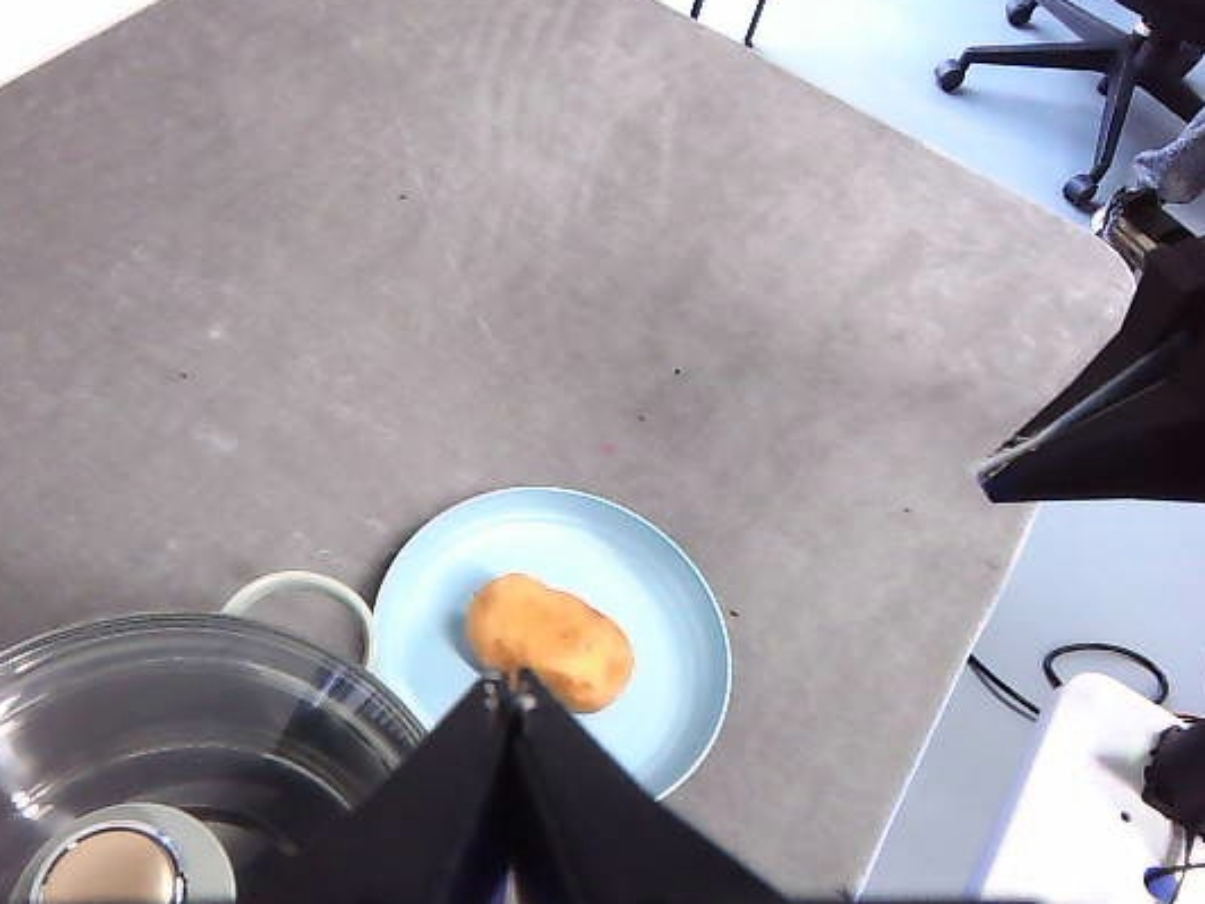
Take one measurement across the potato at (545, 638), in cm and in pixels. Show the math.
True span ~ 9.4 cm
Opposite edges: (472, 601), (628, 680)
Span in pixels = sqrt((628 - 472)**2 + (680 - 601)**2) = 175 px
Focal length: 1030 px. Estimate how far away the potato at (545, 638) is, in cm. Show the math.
Depth = focal length * true span / span in pixels = 1030 * 9.4 / 175 = 55.3 cm
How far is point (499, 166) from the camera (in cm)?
80.5
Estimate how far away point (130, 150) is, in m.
0.758
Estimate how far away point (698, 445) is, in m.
0.682
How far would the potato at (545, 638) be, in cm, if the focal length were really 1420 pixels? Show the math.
Depth = focal length * true span / span in pixels = 1420 * 9.4 / 175 = 76.3 cm
